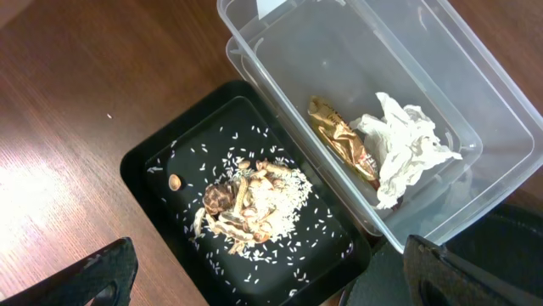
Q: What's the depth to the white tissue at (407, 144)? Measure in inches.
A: 12.3 inches.
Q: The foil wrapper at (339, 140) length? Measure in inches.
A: 4.6 inches.
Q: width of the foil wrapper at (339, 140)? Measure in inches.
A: 1.3 inches.
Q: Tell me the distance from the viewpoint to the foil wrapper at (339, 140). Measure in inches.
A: 13.1 inches.
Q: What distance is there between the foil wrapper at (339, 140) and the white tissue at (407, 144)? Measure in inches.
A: 3.0 inches.
